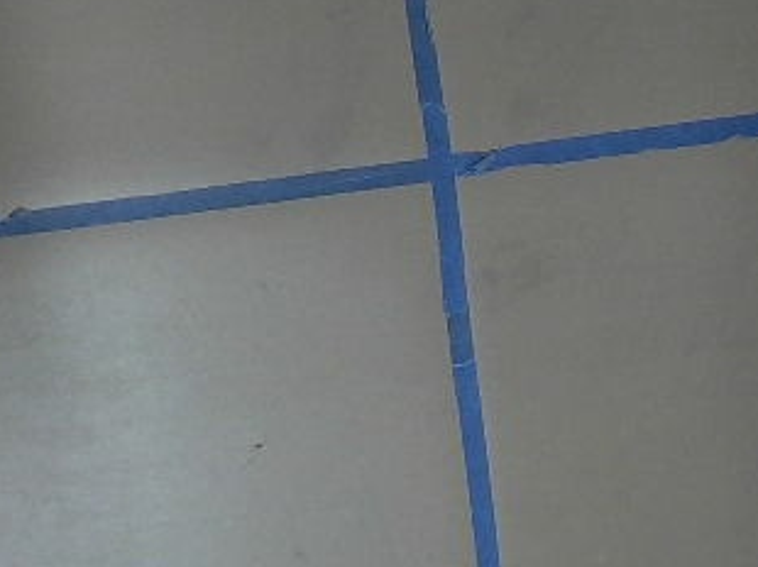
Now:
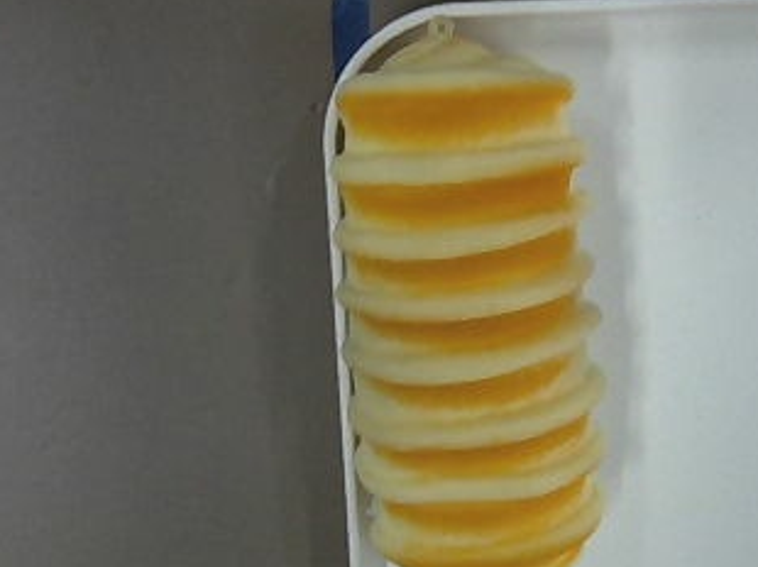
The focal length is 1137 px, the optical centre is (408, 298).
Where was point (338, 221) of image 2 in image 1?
out of view
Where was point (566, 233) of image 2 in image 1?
out of view
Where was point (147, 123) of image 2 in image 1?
out of view
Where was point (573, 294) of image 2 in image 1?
out of view
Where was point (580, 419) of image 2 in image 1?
out of view
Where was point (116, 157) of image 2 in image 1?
out of view
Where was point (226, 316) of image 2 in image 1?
out of view
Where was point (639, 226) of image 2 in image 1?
out of view
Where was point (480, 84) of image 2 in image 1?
out of view
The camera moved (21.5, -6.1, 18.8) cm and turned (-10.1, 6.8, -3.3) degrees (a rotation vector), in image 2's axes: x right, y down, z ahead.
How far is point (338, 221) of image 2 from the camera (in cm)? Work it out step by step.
Match in image 1: out of view, so can't triangulate
Depth by eye ≈ 29.1 cm
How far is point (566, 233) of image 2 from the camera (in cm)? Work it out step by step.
Match in image 1: out of view, so can't triangulate
Depth by eye ≈ 27.7 cm
